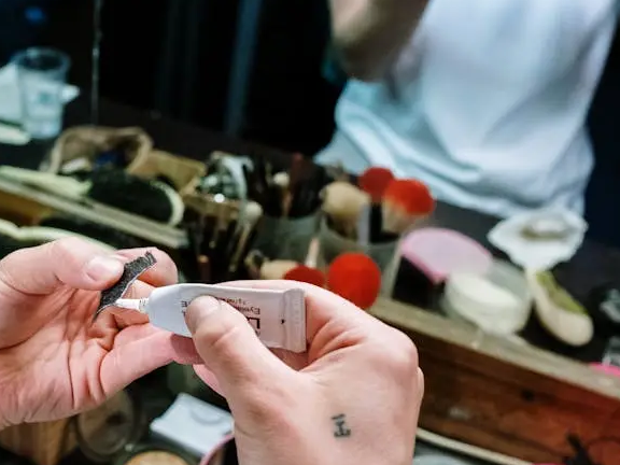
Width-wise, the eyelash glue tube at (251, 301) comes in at 28 millimetres.
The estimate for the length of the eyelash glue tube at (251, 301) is 89 millimetres.
